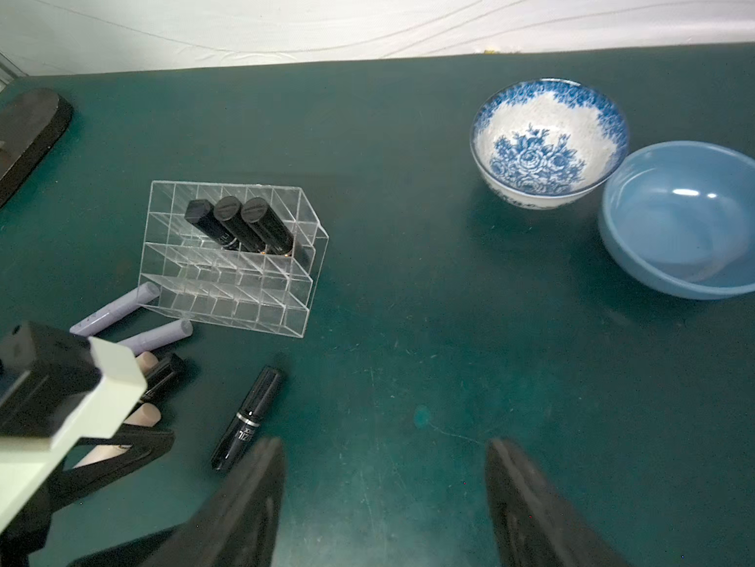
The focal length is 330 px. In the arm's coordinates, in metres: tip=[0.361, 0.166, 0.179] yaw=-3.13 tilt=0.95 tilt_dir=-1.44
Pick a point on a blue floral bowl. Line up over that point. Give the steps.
Blue floral bowl: at (553, 151)
Where the gripper would land: (417, 456)
Gap right in the image ~ 0.139 m
Gap up in the image ~ 0.234 m
Image right, in the arm's axes = (cos(yaw), sin(yaw)) = (cos(-3.13), sin(-3.13)) = (-1.000, -0.012)
Image up, in the arm's axes = (-sin(yaw), cos(yaw)) = (0.012, -1.000)
Move = gap right * image right + gap up * image up = 0.139 * (-1.000, -0.012) + 0.234 * (0.012, -1.000) = (-0.136, -0.236) m
New position = tip + move = (0.361, 0.166) + (-0.136, -0.236) = (0.225, -0.070) m
Distance to move = sqrt((-0.136)**2 + (-0.236)**2) = 0.272 m
Lined up already (within 0.02 m)? 0.272 >= 0.02, so no
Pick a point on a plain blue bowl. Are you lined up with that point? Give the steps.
Plain blue bowl: at (700, 223)
Where the gripper would land: (417, 456)
Gap right in the image ~ 0.239 m
Gap up in the image ~ 0.158 m
Image right, in the arm's axes = (cos(yaw), sin(yaw)) = (cos(-3.13), sin(-3.13)) = (-1.000, -0.012)
Image up, in the arm's axes = (-sin(yaw), cos(yaw)) = (0.012, -1.000)
Move = gap right * image right + gap up * image up = 0.239 * (-1.000, -0.012) + 0.158 * (0.012, -1.000) = (-0.237, -0.161) m
New position = tip + move = (0.361, 0.166) + (-0.237, -0.161) = (0.124, 0.005) m
Distance to move = sqrt((-0.237)**2 + (-0.161)**2) = 0.287 m
Lined up (within 0.02 m)? 0.287 >= 0.02, so no
